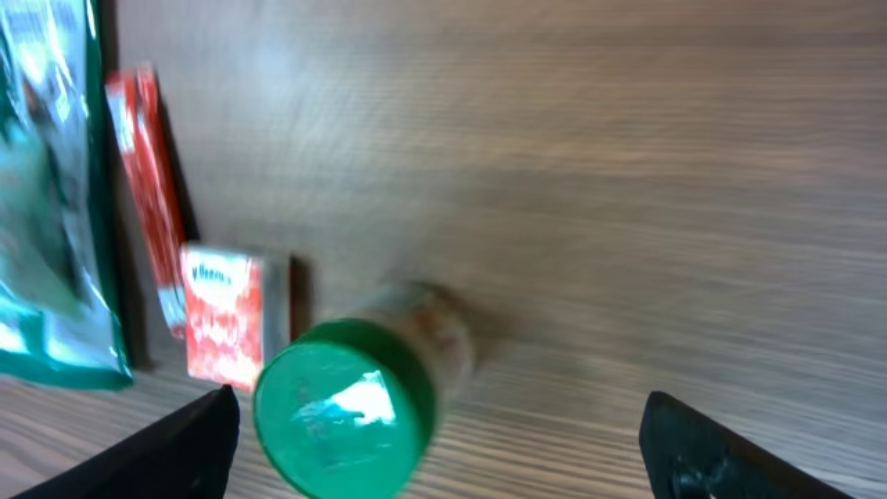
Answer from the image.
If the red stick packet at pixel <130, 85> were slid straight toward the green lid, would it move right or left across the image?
right
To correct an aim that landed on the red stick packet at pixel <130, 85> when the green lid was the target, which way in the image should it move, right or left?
right
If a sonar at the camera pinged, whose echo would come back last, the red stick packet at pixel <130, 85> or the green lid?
the red stick packet
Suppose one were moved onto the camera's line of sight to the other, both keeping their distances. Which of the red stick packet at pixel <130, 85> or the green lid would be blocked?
the red stick packet
